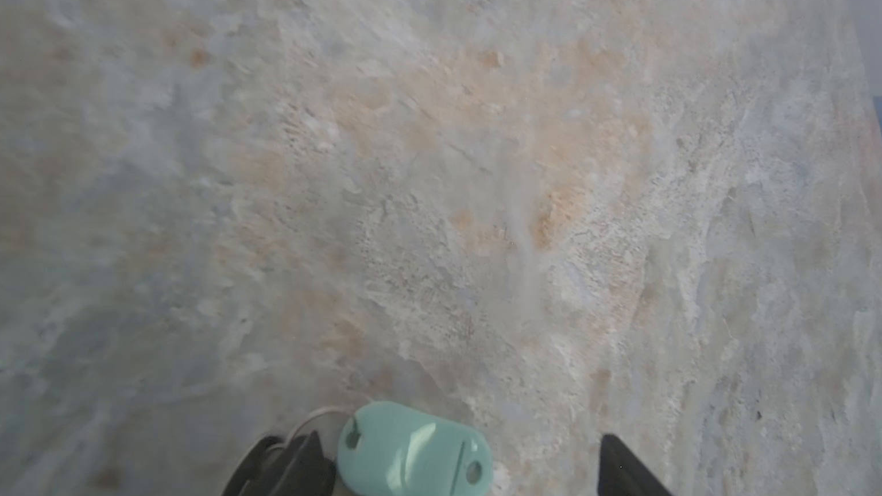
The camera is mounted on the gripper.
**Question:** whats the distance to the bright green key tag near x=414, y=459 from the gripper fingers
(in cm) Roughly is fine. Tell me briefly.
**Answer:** Roughly 2 cm.

